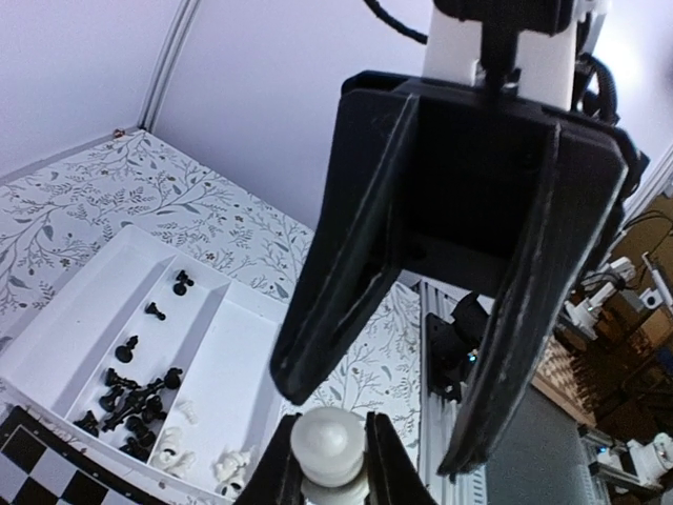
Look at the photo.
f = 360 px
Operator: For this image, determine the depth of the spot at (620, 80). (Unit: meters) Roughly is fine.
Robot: That's 0.49 m.
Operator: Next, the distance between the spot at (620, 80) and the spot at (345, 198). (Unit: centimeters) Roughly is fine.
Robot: 75 cm or so.
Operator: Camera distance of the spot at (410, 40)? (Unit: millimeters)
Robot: Looks like 569 mm.
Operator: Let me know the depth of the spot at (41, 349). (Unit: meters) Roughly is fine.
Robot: 0.26 m or so.
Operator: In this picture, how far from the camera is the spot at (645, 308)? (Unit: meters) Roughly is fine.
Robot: It's 0.63 m away.
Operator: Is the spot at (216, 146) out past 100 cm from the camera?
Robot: Nope.
